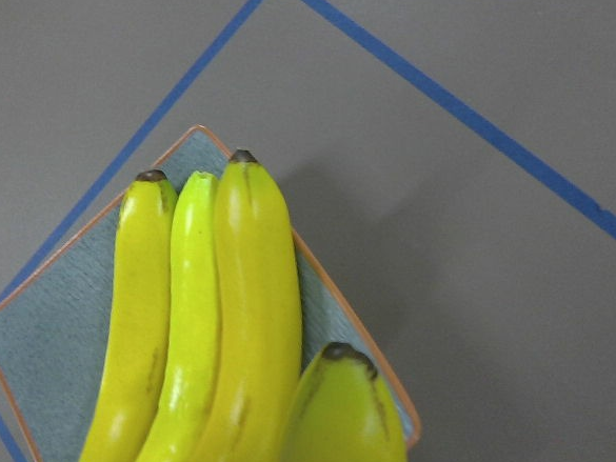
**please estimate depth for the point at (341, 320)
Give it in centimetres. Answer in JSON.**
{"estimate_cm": 25}

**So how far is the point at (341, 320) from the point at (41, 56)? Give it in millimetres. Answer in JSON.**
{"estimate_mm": 369}

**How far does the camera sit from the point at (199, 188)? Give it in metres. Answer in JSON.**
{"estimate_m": 0.26}

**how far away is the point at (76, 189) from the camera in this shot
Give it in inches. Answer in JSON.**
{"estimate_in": 15}

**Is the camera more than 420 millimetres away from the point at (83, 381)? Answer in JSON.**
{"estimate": false}

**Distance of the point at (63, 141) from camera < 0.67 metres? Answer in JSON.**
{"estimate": true}

